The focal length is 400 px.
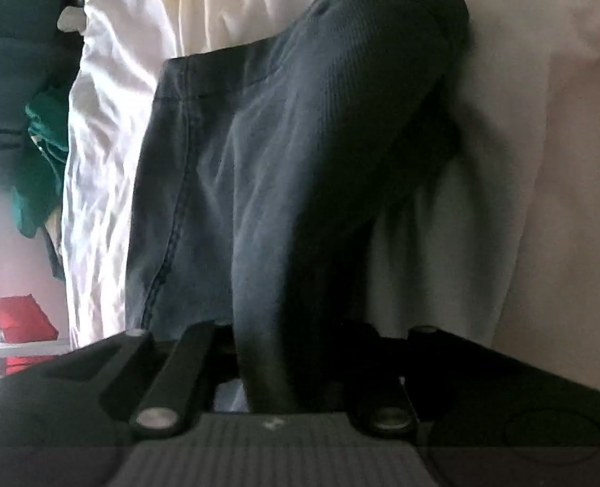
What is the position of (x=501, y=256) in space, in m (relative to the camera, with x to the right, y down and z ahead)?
(0.062, 0.005, 0.113)

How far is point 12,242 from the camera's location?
144.4cm

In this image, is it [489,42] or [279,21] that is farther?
[279,21]

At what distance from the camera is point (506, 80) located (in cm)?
10.1

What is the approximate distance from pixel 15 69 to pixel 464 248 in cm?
178.3

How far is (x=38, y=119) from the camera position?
1.044 meters

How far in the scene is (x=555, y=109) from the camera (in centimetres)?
9.6

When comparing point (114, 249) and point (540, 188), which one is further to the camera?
point (114, 249)

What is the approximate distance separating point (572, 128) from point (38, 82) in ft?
5.849

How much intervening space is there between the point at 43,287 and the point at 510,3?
6.304 feet

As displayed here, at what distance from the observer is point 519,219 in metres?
0.107

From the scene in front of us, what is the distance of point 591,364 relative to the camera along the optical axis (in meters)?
0.095

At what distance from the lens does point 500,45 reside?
3.92 inches

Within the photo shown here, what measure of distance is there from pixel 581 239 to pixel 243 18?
22.1 centimetres

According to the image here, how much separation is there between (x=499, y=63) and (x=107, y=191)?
0.437m

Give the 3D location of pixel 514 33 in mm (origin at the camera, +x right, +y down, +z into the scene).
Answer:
(65, -61, 96)

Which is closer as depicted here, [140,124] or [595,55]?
[595,55]

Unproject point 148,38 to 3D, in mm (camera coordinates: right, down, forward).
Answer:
(-147, -200, 336)

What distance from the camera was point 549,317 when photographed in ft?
0.345

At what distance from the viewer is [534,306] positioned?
0.108m

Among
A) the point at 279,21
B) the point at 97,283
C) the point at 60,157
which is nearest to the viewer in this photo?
the point at 279,21

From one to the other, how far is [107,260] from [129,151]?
129mm

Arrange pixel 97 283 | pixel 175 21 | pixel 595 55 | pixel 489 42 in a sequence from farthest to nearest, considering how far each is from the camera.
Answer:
1. pixel 97 283
2. pixel 175 21
3. pixel 489 42
4. pixel 595 55
